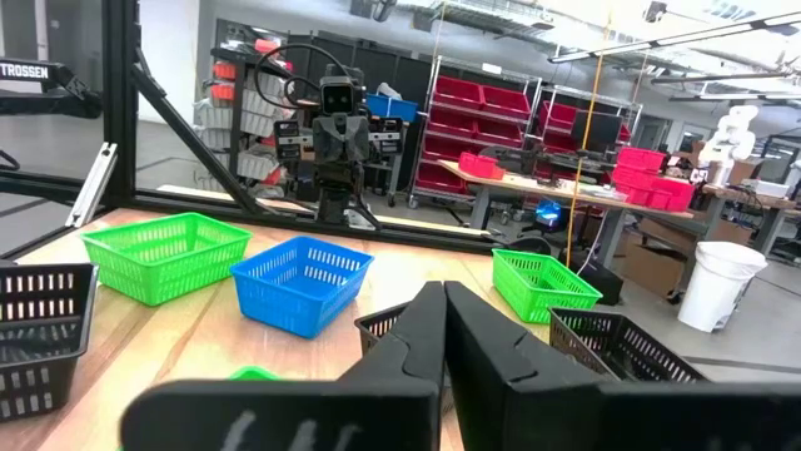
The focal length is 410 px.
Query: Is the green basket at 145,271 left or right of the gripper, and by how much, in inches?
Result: left by 10.5 in
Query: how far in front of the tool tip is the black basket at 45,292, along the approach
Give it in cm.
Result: 22.1 cm
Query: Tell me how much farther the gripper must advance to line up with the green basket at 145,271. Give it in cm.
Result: 26.3 cm
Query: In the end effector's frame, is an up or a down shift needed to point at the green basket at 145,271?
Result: down
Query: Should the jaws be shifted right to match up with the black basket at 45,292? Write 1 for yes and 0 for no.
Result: 0
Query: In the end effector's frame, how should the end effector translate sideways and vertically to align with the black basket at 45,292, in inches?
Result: left by 13.1 in, down by 4.9 in
